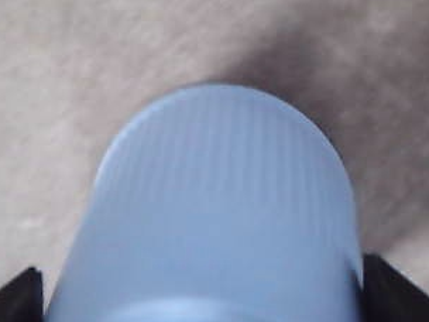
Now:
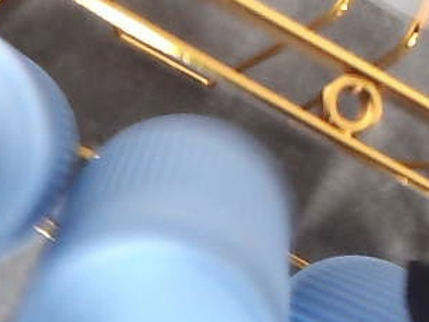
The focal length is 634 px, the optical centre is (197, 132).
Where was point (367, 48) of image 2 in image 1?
out of view
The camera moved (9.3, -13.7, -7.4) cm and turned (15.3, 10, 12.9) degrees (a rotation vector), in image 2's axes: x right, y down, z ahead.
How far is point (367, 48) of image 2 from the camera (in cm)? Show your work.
Same point in image 1: out of view, so can't triangulate
Depth ≈ 28.6 cm
